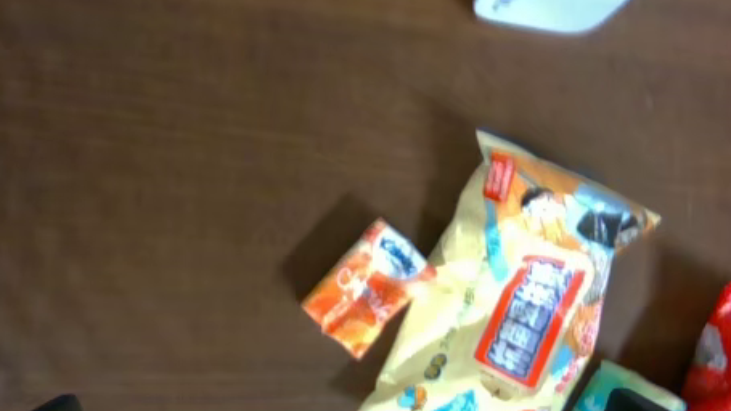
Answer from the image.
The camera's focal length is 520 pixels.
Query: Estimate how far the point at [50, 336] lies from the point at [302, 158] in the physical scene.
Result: 19.6 centimeters
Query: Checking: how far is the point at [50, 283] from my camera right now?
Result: 31.8 centimeters
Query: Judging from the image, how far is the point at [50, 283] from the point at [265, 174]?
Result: 15.2 centimeters
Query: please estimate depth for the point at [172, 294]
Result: 33.0 centimeters
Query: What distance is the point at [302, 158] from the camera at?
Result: 34.9 centimeters
